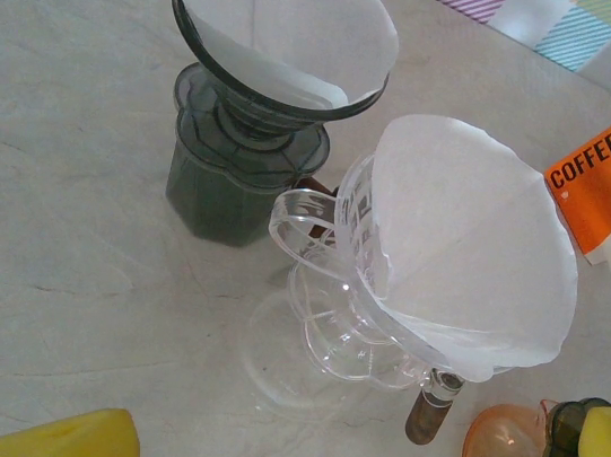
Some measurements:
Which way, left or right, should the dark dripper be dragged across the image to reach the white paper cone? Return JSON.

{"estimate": "right"}

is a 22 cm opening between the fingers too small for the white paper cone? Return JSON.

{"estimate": false}

